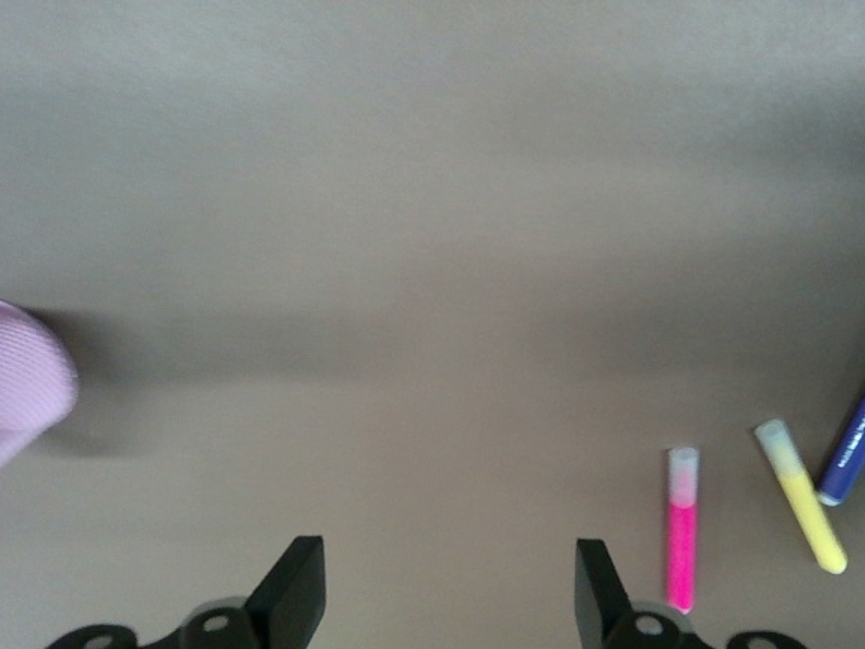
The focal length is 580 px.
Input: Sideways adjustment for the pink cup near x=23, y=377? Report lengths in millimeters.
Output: 216 millimetres left.
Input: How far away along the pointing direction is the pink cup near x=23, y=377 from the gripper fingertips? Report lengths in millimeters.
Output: About 122 millimetres.
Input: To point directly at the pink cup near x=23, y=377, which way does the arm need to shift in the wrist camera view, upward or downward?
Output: Up.
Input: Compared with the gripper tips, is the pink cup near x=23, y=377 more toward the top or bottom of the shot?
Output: Top.
